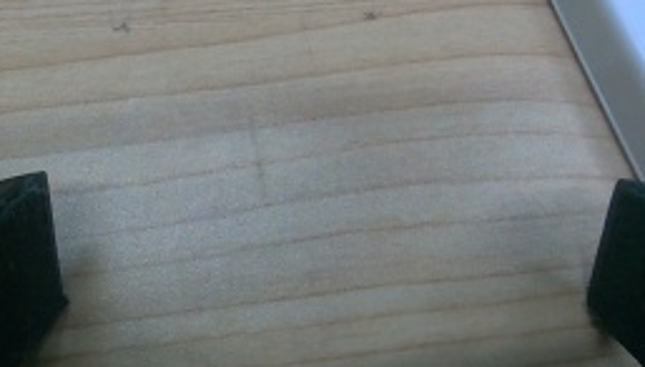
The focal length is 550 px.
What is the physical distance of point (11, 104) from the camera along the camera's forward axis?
0.107 meters

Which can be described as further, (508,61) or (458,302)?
(508,61)

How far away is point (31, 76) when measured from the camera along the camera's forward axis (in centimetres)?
11.0

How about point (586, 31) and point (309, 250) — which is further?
point (586, 31)

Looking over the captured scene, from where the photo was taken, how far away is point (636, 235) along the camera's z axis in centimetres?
8.0

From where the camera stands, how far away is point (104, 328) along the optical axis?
0.091 meters

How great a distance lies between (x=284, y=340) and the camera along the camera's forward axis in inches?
3.67

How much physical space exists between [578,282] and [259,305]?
0.057 meters

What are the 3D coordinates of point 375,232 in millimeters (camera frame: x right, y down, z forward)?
(10, 9, 103)

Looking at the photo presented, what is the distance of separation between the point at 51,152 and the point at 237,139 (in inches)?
1.46

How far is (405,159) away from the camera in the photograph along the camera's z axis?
0.359ft

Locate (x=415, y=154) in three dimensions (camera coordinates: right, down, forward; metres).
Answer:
(0.018, -0.006, 0.110)

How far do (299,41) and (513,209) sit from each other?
0.056m

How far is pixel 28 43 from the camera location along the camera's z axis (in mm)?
113

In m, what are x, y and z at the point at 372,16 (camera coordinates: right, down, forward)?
(0.011, -0.038, 0.124)

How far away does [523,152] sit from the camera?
0.369ft

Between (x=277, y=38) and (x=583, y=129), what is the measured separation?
0.066 meters

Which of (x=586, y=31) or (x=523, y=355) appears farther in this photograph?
(x=586, y=31)

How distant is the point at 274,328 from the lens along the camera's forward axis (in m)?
0.094

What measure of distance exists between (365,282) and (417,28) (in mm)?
59
